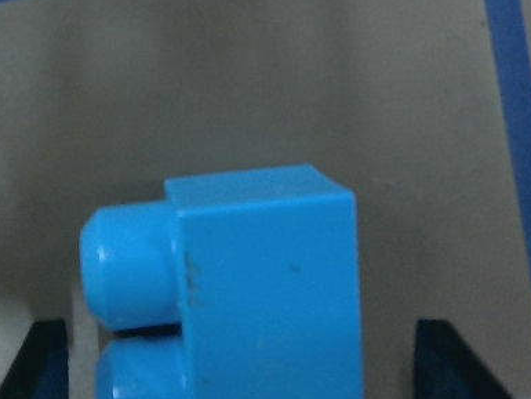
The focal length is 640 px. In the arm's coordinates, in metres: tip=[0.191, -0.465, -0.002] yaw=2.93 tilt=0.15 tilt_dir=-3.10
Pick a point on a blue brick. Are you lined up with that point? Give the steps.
Blue brick: at (236, 311)
Spot straight below the gripper: (246, 337)
Error right in the image ≈ -0.008 m
Error up in the image ≈ 0.019 m
Image right, in the arm's axes = (cos(yaw), sin(yaw)) = (cos(2.93), sin(2.93)) = (-0.978, 0.210)
Image up, in the arm's axes = (-sin(yaw), cos(yaw)) = (-0.210, -0.978)
Move = error right × image right + error up × image up = -0.008 × (-0.978, 0.210) + 0.019 × (-0.210, -0.978) = (0.004, -0.020) m
Goal = tip + move = (0.191, -0.465) + (0.004, -0.020) = (0.195, -0.485) m
Distance to move = √(0.004² + (-0.020)²) = 0.02040 m
Lined up (within 0.02 m)? 0.02040 ≥ 0.02, so no
